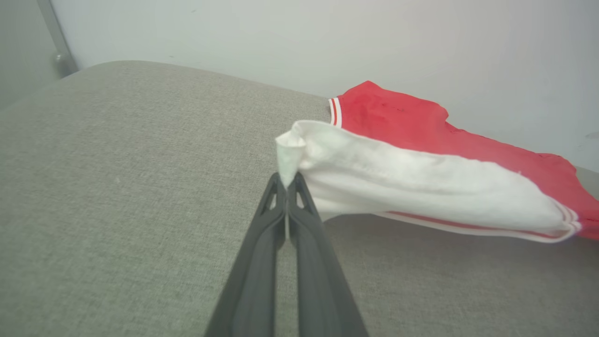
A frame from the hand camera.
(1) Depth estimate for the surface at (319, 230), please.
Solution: ~0.072 m
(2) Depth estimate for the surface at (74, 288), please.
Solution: ~0.130 m
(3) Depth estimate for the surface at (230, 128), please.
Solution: ~0.265 m
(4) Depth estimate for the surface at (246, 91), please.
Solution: ~0.355 m
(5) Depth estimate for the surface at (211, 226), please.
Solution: ~0.172 m
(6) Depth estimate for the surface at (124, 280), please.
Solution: ~0.138 m
